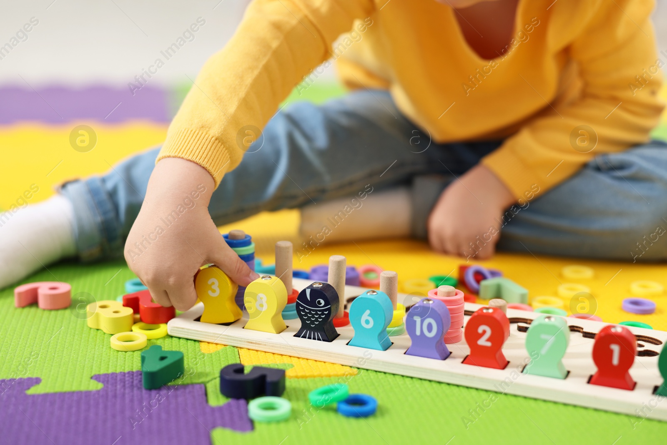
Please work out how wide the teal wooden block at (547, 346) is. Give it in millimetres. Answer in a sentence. That'd be about 30 millimeters.
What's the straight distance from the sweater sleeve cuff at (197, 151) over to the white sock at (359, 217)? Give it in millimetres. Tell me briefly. Best guess: 323 millimeters.
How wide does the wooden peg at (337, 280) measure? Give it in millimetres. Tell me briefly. Maybe 14 millimeters.
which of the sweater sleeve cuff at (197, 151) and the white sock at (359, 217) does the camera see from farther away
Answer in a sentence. I'd go with the white sock.
